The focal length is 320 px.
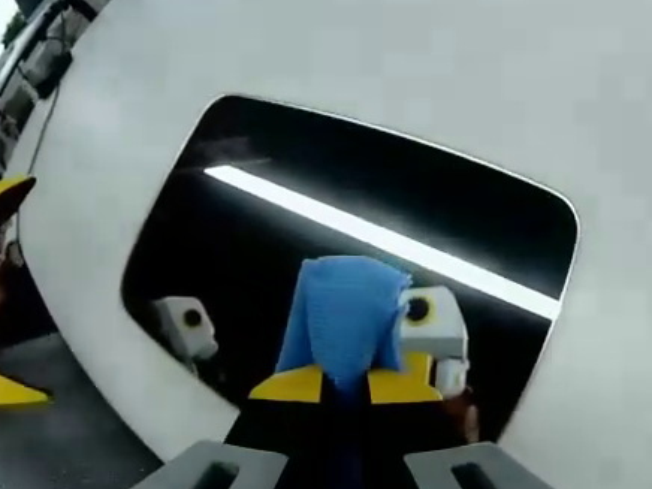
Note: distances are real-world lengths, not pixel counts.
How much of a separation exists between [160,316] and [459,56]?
0.239 meters

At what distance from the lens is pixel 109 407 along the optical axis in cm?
17.2

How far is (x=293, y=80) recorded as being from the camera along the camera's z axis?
18.1 centimetres

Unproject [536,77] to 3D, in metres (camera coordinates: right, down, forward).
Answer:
(0.126, -0.098, 0.138)

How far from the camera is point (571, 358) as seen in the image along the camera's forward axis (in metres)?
0.108

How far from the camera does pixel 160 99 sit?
0.719ft

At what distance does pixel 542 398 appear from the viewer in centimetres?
10.9

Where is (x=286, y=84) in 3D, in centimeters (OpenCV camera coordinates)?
(-2.6, -10.2, 18.2)

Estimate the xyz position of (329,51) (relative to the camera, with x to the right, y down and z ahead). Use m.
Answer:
(0.002, -0.126, 0.180)

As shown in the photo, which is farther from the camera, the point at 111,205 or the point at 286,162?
the point at 111,205

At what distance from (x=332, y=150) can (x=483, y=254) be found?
3.54 inches

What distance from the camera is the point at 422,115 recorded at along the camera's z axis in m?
0.153

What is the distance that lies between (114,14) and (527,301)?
26.49 inches

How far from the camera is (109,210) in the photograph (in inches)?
8.19

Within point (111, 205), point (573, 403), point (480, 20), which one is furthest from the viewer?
point (111, 205)

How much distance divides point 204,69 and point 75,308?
0.227 metres

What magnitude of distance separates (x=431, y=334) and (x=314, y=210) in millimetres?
79

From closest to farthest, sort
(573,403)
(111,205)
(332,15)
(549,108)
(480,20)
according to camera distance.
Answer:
1. (573,403)
2. (549,108)
3. (480,20)
4. (332,15)
5. (111,205)

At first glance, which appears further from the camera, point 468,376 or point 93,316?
point 93,316

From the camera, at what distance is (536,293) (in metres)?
0.115

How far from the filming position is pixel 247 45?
20.4cm

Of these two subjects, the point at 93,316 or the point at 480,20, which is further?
the point at 93,316

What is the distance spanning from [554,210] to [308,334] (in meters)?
0.122
